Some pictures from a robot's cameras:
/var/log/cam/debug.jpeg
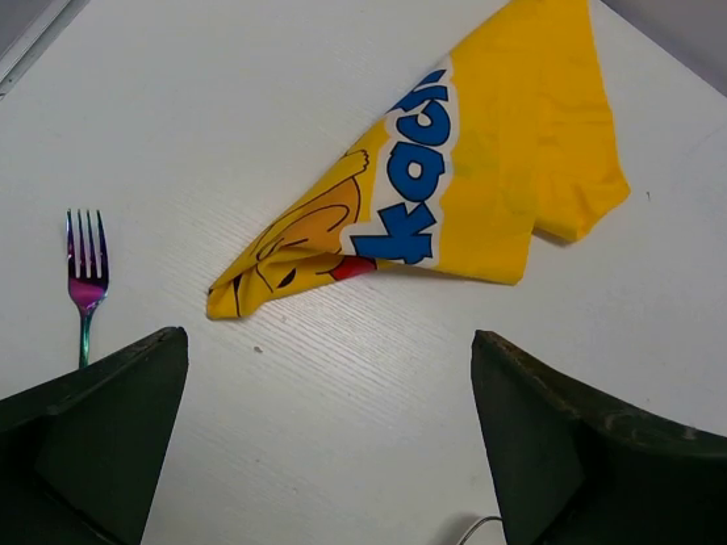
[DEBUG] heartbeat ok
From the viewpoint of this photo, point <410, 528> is 39 cm away.
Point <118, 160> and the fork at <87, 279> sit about 9 cm from each other.
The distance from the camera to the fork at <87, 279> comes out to 35 cm.
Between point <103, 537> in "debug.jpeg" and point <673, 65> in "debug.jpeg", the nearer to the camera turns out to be point <103, 537> in "debug.jpeg".
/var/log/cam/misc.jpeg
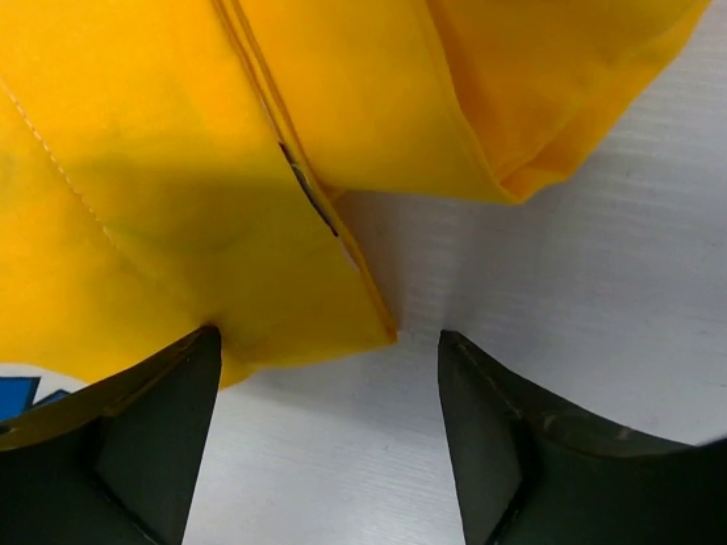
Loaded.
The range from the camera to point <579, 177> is 11 cm.
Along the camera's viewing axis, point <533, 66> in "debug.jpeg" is 49 cm out.
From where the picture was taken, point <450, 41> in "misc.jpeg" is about 9 cm away.
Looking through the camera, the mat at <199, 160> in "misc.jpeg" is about 10 cm away.
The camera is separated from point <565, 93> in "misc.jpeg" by 9 cm.
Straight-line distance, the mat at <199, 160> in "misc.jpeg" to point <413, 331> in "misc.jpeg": 8 cm.
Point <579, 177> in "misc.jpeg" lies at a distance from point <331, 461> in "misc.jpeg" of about 13 cm.
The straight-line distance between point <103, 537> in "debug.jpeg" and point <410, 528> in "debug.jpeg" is 33 cm.
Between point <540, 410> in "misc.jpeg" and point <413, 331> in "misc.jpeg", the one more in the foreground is point <540, 410> in "misc.jpeg".
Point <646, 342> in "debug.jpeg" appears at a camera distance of 48 cm.
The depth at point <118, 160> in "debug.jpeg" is 38 cm.
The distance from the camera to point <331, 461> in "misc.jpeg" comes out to 19 cm.
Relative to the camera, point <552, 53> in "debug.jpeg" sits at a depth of 51 cm.
